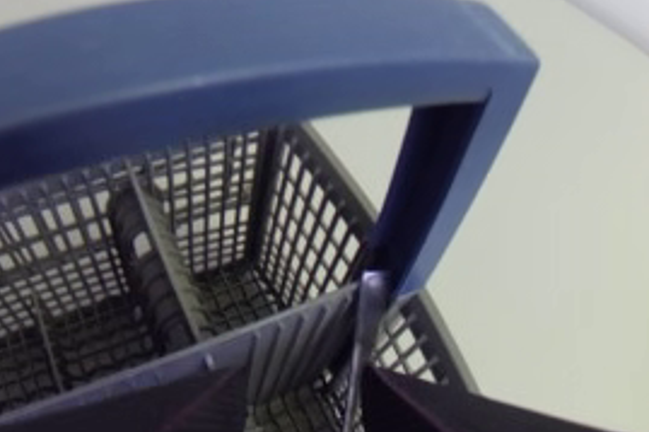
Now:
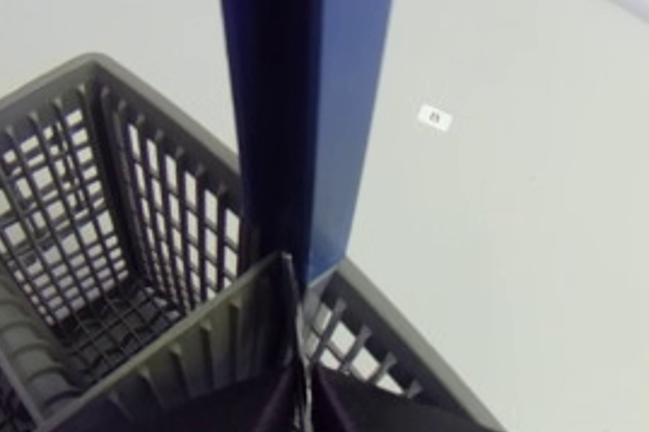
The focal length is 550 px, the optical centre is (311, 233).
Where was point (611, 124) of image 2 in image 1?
[612, 144]
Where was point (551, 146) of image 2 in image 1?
[558, 152]
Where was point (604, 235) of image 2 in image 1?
[591, 225]
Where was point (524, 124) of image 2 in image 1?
[539, 133]
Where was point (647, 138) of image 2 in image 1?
[641, 160]
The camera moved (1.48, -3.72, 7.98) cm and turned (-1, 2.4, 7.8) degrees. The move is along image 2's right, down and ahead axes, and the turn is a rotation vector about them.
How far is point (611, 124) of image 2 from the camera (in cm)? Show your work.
Same point in image 1: (612, 144)
Lens distortion: too large to triangulate
Depth ≈ 32.0 cm
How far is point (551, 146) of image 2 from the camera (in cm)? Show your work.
Same point in image 1: (558, 152)
Lens distortion: too large to triangulate
Depth ≈ 29.9 cm
